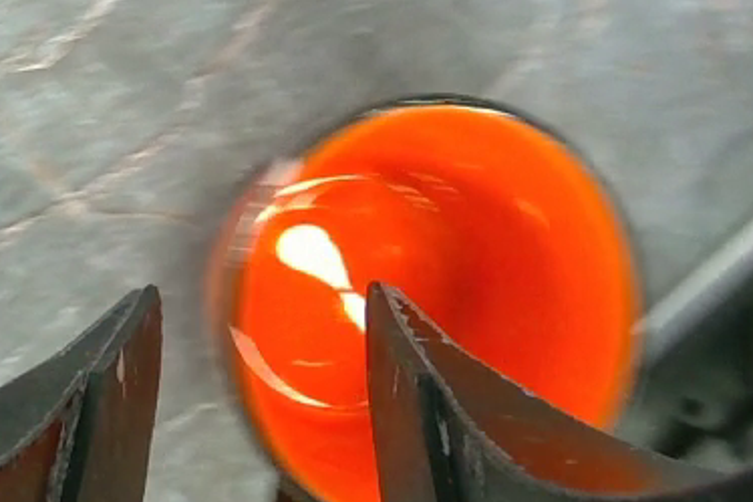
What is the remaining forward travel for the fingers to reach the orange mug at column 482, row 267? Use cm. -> Around 2.9cm forward.
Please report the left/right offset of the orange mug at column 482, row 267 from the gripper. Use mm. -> Just about 52mm right.
